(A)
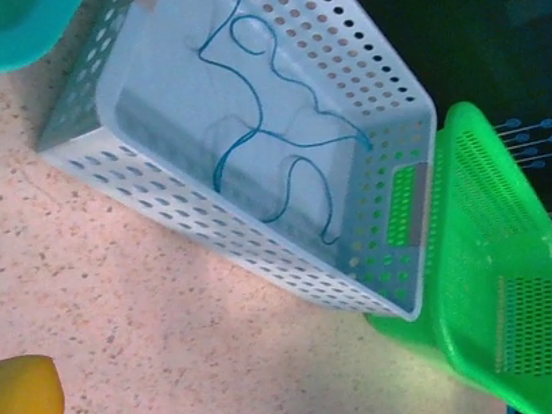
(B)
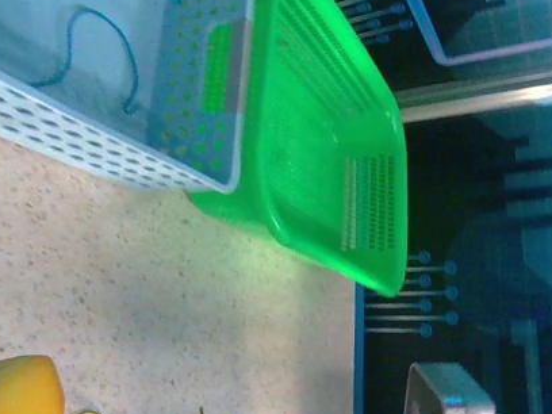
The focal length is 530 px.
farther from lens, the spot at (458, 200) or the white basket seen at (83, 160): spot at (458, 200)
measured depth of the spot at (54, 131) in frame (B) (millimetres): 285
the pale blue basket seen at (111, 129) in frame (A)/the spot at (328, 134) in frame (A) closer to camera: pale blue basket seen at (111, 129) in frame (A)
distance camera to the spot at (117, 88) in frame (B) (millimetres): 391
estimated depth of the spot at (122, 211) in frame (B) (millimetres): 389
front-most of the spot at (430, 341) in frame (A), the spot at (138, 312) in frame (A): spot at (138, 312) in frame (A)
